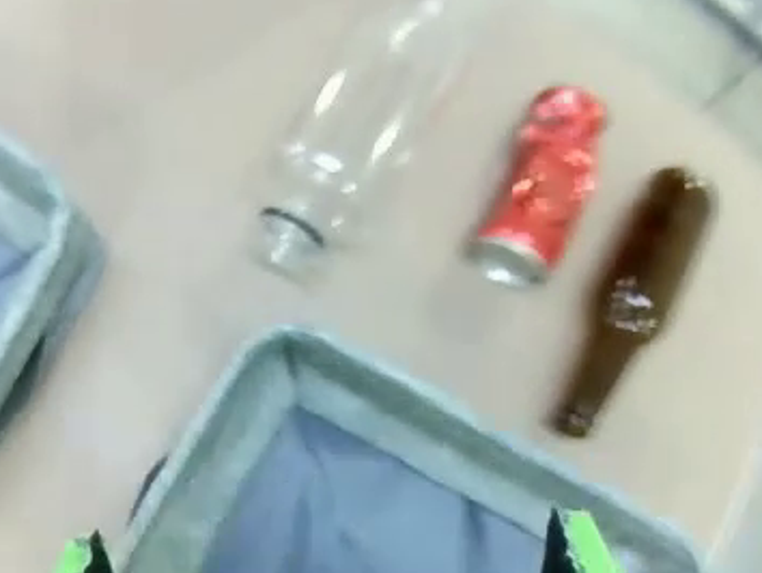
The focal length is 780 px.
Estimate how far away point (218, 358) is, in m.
0.457
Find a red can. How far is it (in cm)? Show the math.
Location: (543, 184)
Edges: (505, 171), (585, 205)
Span in pixels = sqrt((585 - 505)**2 + (205 - 171)**2) = 87 px
Physical span ~ 5.4 cm
Distance from the camera = focal length * physical span / span in pixels = 780 * 5.4 / 87 = 48.4 cm
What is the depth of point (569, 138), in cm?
45.9
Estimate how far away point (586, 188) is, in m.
0.462
